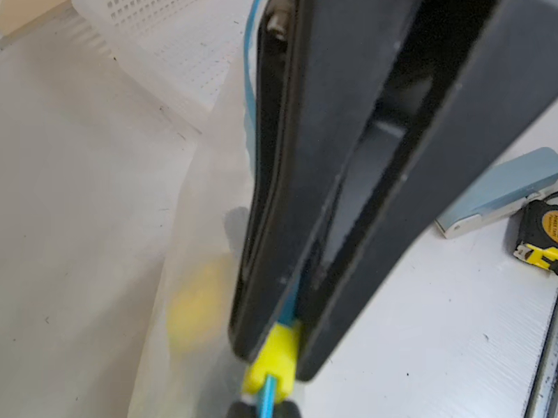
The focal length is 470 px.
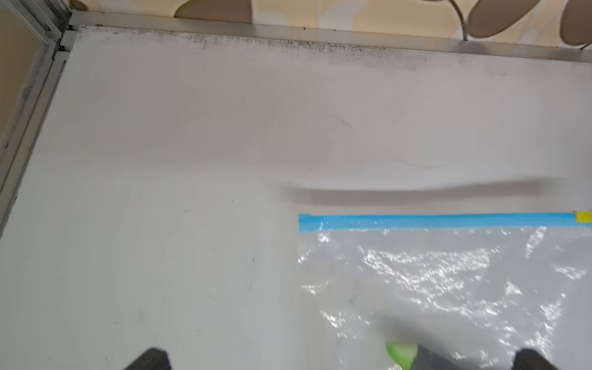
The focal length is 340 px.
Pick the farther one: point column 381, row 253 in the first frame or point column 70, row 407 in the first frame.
Point column 70, row 407 in the first frame.

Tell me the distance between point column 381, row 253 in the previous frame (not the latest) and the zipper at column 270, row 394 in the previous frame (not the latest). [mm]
33 mm.

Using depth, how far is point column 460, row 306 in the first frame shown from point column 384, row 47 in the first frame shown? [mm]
460 mm.

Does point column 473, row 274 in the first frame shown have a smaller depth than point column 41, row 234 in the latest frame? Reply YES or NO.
NO.

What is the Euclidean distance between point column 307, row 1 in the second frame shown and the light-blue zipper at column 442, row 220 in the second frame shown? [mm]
282 mm.

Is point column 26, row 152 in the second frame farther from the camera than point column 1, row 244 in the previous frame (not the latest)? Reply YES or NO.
NO.

